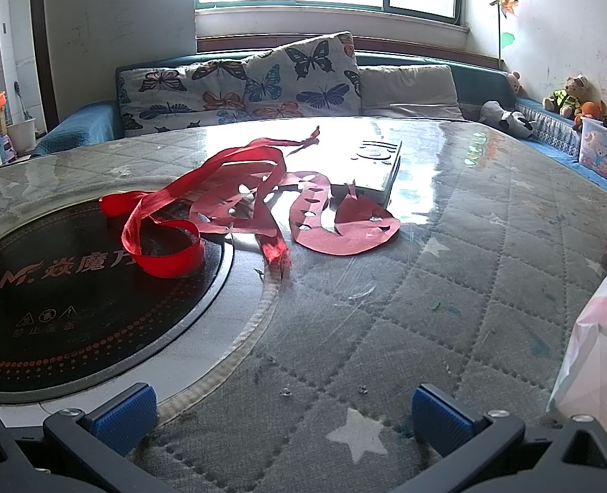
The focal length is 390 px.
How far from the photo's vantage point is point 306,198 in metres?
0.310

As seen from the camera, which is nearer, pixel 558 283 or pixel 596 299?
pixel 596 299

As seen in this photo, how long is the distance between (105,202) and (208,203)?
0.082 meters

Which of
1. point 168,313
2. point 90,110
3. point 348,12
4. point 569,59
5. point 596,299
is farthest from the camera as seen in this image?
point 348,12

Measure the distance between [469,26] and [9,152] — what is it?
307.0cm

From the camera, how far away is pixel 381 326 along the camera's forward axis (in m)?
0.187

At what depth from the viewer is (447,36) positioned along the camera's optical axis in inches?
99.67

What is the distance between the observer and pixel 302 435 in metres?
0.134

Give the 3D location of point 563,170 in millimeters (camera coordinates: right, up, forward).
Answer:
(371, 119, 467)

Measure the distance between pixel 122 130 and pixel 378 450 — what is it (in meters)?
1.670

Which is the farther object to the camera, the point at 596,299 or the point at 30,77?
the point at 30,77

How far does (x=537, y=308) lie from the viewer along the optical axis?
0.202 metres

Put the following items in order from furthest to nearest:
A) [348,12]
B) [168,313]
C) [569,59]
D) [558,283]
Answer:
[348,12]
[569,59]
[558,283]
[168,313]

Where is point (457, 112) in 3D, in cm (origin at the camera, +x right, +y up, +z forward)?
(78.2, 69.7, 182.0)

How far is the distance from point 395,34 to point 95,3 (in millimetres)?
1957

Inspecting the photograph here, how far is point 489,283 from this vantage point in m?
0.222

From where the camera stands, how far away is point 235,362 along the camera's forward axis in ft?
0.539

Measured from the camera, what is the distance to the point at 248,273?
223 mm

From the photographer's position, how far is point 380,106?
1.806 meters

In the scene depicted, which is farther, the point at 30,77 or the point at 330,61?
the point at 30,77

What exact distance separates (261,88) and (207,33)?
0.929m

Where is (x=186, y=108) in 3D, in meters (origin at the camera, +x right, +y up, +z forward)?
(-0.484, 0.593, 1.544)

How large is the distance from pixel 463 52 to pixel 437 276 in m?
2.692
